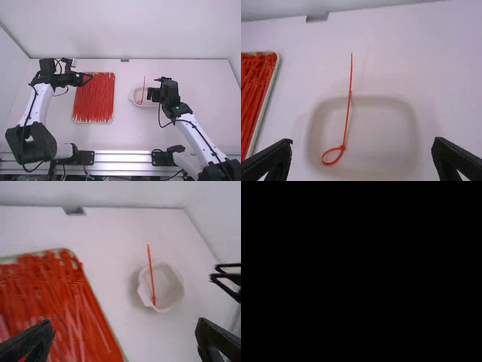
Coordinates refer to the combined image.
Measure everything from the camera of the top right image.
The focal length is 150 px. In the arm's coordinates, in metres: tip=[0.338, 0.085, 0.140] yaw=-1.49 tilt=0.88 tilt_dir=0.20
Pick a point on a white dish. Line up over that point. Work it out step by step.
White dish: pixel (407, 113)
Going straight down, the gripper lands at: (378, 153)
Offset right in the image ≈ 0.054 m
Offset up in the image ≈ 0.065 m
Image right, in the arm's axes = (cos(yaw), sin(yaw)) = (cos(-1.49), sin(-1.49)) = (0.081, -0.997)
Image up, in the arm's axes = (-sin(yaw), cos(yaw)) = (0.997, 0.081)
Move = offset right × image right + offset up × image up = 0.054 × (0.081, -0.997) + 0.065 × (0.997, 0.081) = (0.069, -0.049) m
Target = tip + move = (0.338, 0.085) + (0.069, -0.049) = (0.407, 0.036) m
Length of the move = √(0.069² + (-0.049)²) = 0.085 m
Lined up before moving (within 0.02 m)? 0.085 ≥ 0.02, so no
